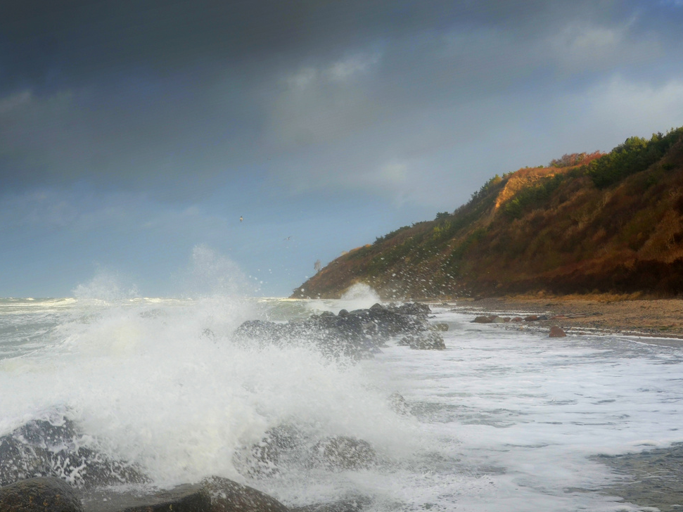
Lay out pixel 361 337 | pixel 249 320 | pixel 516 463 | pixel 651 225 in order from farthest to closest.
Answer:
pixel 651 225
pixel 249 320
pixel 361 337
pixel 516 463

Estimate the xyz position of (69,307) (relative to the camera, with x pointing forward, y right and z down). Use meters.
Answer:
(38.48, -18.62, 3.55)

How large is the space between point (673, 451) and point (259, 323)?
13506mm

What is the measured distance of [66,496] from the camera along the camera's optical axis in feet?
9.19

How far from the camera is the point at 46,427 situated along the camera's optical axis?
15.9 feet

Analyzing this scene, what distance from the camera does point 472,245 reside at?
139 ft

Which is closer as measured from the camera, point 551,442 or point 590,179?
point 551,442

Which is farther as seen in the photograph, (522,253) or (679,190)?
(522,253)

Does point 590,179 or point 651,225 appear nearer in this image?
point 651,225

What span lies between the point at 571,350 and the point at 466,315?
39.6 ft

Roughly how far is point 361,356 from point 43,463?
9.05 metres

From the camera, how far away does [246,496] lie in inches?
155

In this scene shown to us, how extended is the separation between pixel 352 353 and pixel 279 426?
7.98m

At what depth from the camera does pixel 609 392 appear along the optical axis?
27.0 ft

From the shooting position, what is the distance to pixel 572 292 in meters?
27.3

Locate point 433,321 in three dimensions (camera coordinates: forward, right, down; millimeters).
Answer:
(21166, 3142, 2331)

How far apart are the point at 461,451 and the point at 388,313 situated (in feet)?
45.8

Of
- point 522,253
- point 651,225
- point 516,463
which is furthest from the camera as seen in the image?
point 522,253

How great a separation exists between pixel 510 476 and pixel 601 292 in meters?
21.9

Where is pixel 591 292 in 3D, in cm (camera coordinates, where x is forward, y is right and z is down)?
(2574, 1015, 157)

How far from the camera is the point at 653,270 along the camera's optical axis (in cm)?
2253

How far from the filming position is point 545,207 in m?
37.9

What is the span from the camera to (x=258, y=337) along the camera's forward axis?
15.6 meters
